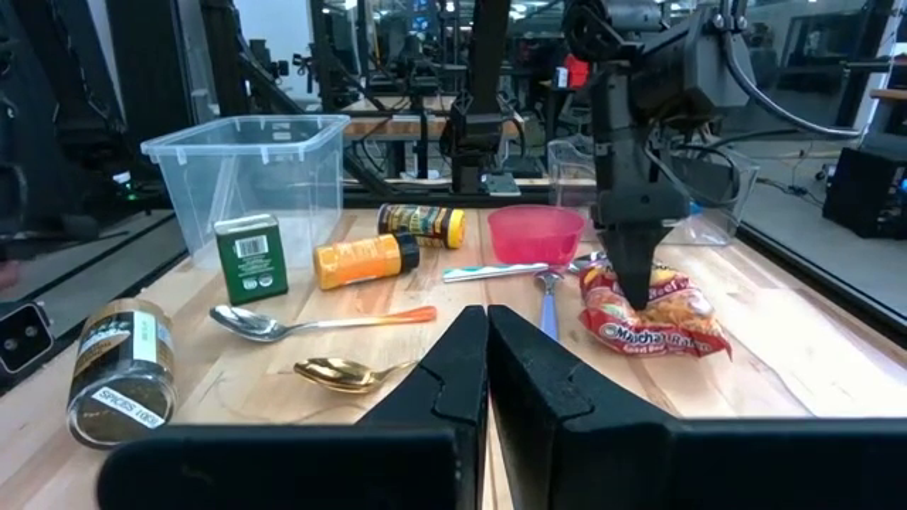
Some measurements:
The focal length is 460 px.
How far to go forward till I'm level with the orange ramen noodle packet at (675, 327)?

23.5 cm.

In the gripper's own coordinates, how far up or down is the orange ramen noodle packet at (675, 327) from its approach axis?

13.5 cm down.

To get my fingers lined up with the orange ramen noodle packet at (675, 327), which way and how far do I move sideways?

17.1 cm to the right.

